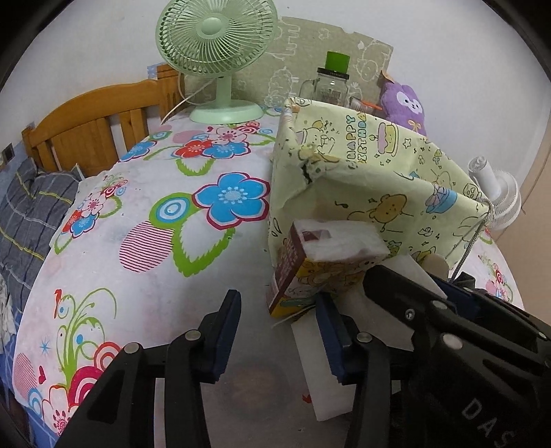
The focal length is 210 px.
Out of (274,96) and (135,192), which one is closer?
(135,192)

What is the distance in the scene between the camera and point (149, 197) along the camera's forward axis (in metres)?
0.21

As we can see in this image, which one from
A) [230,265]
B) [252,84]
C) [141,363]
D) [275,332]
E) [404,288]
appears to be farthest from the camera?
[252,84]

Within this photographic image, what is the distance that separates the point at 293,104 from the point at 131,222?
209 millimetres

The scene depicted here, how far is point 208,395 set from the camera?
0.329ft

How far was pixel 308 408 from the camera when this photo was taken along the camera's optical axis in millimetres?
101

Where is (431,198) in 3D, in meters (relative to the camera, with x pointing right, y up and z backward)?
(0.093, 0.026, -0.102)

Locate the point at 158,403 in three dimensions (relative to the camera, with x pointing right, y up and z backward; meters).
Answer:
(-0.076, -0.103, -0.088)

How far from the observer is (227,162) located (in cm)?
26.8

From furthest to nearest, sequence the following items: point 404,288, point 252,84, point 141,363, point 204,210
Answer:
1. point 252,84
2. point 204,210
3. point 404,288
4. point 141,363

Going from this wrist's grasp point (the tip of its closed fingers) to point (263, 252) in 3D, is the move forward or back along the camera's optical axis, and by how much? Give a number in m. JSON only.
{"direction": "forward", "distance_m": 0.047}

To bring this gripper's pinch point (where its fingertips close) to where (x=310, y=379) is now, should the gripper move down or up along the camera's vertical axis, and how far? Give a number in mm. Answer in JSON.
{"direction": "down", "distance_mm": 52}

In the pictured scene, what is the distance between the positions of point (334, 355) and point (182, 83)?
2.140 feet

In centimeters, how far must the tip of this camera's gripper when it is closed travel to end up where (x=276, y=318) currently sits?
2.2

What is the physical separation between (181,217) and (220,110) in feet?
1.06

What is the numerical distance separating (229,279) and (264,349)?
59 mm

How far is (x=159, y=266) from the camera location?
0.509 ft

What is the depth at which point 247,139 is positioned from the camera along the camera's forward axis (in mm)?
328

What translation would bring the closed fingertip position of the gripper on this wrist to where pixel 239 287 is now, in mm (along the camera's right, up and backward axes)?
(-28, 0, -24)

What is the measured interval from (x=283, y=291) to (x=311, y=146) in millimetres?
184

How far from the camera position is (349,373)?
0.204 feet

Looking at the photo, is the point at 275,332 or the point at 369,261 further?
the point at 275,332

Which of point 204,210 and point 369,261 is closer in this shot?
point 369,261

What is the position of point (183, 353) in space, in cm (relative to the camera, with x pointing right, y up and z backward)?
(-3.5, -4.1, -6.4)

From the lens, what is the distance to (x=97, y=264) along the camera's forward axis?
0.14m

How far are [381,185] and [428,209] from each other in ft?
0.15

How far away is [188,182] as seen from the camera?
9.13 inches
